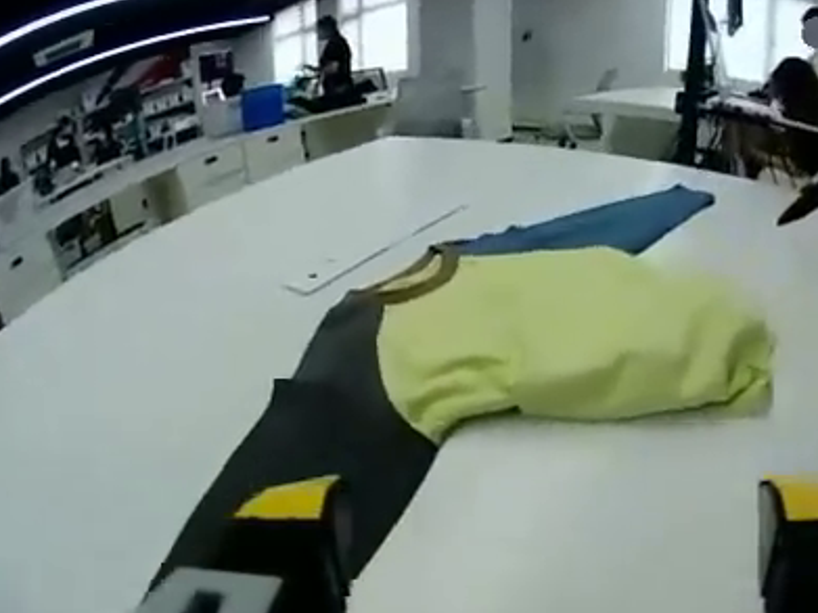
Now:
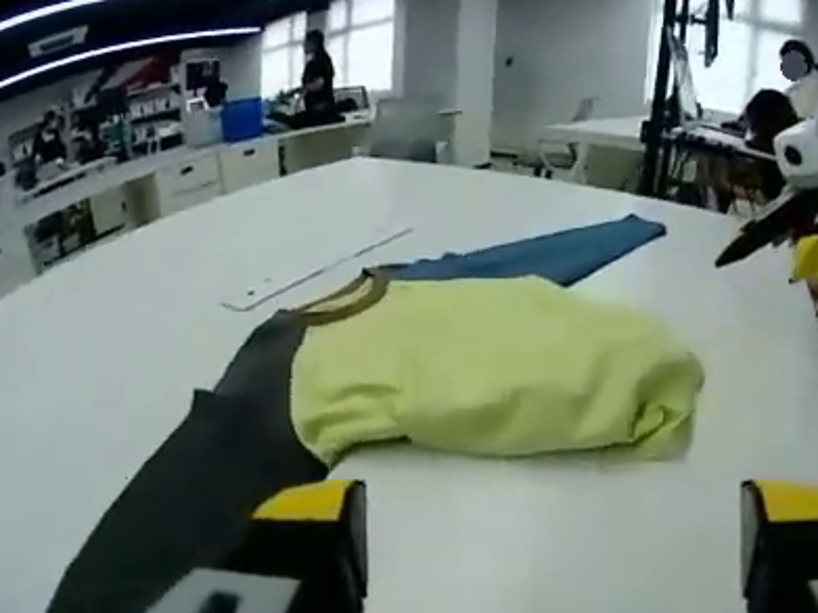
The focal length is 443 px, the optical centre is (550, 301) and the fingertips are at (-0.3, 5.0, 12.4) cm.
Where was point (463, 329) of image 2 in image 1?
[547, 300]
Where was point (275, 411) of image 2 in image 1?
[367, 392]
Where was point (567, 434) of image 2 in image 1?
[672, 394]
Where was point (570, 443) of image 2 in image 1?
[673, 403]
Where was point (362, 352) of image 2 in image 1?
[449, 328]
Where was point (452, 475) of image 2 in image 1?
[562, 442]
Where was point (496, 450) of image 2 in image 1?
[606, 415]
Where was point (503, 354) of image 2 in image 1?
[597, 322]
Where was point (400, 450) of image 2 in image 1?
[510, 422]
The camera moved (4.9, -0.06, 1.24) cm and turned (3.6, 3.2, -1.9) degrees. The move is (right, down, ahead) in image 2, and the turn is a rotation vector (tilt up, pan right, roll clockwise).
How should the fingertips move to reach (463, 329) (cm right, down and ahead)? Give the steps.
Match in image 1: (547, 300)
Lens distortion: small
With the camera's turn undone = (547, 300) rotated by (-3.6, -3.2, 1.9) degrees = (522, 327)
Disparity in x = 522 - 463 = 59 px
Pixels from centre = 522 - 550 = -28 px
Depth = (focal length * move right - pixels from centre * move ahead) / disparity = (443 * 4.9 - (-28) * 1.24) / 59 = (2170.7 - (-34.72)) / 59 = 2205.42 / 59 = 37.4 cm
Right of the camera = (x - centre x) * depth / focal length = (463 - 550) * 37.4 / 443 = -7.3 cm
Down from the camera = (y - centre y) * depth / focal length = (329 - 301) * 37.4 / 443 = 2.4 cm
From the fingertips = (right, down, depth) - fingertips = (-7.3, 2.4, 37.4) - (-0.3, 5.0, 12.4) = (-7.0, -2.6, 25.0) cm
Would the fingertips close on that exact spot? no
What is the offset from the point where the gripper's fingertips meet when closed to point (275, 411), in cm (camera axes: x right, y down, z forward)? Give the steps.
Match in image 1: (367, 392)
Lens distortion: too large to triangulate
Depth by eye: about 26.3 cm
Right of the camera: about -19.6 cm
Down from the camera: about 7.8 cm
From the fingertips = (right, down, depth) - fingertips = (-19.6, 7.8, 26.3) - (-0.3, 5.0, 12.4) = (-19.3, 2.8, 13.9) cm
Would the fingertips close on that exact spot? no
